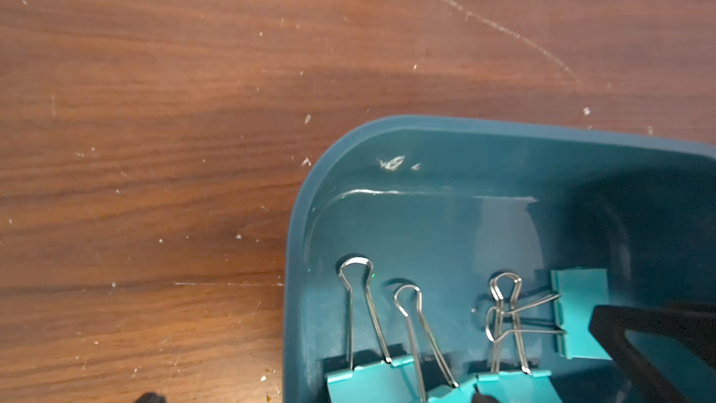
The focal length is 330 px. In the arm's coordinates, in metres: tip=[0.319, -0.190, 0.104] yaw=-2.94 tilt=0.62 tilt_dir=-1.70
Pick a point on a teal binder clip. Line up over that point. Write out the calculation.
Teal binder clip: at (369, 390)
Going straight down, the gripper lands at: (299, 369)
Gap right in the image ≈ 0.047 m
Gap up in the image ≈ -0.029 m
Image right, in the arm's axes = (cos(yaw), sin(yaw)) = (cos(-2.94), sin(-2.94)) = (-0.980, -0.200)
Image up, in the arm's axes = (-sin(yaw), cos(yaw)) = (0.200, -0.980)
Move = gap right × image right + gap up × image up = 0.047 × (-0.980, -0.200) + (-0.029) × (0.200, -0.980) = (-0.052, 0.019) m
Goal = tip + move = (0.319, -0.190) + (-0.052, 0.019) = (0.267, -0.171) m
Length of the move = √((-0.052)² + 0.019²) = 0.055 m
Lined up to begin with (within 0.02 m)? 0.055 ≥ 0.02, so no
